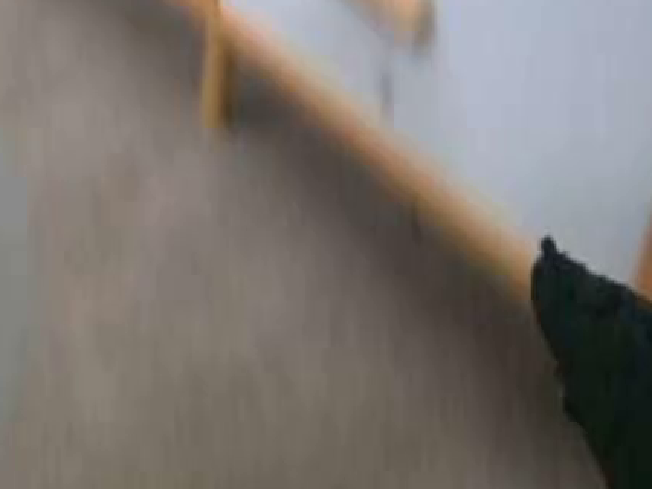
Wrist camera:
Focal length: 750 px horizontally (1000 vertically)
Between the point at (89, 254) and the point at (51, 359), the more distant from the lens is the point at (89, 254).
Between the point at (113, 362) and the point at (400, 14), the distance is 34.1cm.
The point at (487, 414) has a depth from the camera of 66.2cm.
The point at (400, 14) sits 54.4cm from the camera.
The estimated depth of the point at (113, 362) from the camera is 67.0cm.
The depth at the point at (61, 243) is 78.2cm.
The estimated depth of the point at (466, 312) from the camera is 74.4cm.
